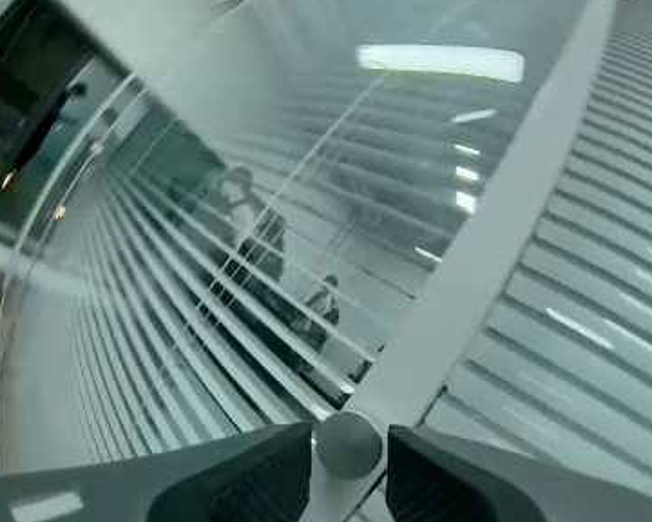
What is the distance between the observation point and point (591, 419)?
0.081 meters

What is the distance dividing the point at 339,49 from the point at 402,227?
32.2 cm

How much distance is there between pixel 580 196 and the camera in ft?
0.405

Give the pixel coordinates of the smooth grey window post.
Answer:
(502, 243)

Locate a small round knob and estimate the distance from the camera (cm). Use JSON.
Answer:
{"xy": [348, 443], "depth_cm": 9.3}

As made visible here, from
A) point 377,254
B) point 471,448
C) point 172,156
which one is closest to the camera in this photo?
point 471,448

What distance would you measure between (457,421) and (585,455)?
70 mm

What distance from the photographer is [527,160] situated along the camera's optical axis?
13.5cm

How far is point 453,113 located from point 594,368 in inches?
8.45

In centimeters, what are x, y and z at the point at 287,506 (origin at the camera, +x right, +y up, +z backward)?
(-1.7, -8.7, -7.5)

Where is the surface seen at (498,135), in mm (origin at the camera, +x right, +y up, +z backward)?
(126, 99, -176)

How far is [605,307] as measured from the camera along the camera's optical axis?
9.8 cm

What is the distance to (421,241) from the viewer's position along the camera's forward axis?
17.2 centimetres

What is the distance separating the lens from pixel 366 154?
229 millimetres

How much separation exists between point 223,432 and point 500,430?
0.615 feet

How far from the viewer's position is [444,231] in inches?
6.60

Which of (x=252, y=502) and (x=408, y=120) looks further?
(x=408, y=120)

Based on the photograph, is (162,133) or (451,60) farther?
(162,133)

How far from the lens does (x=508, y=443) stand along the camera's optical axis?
96 millimetres
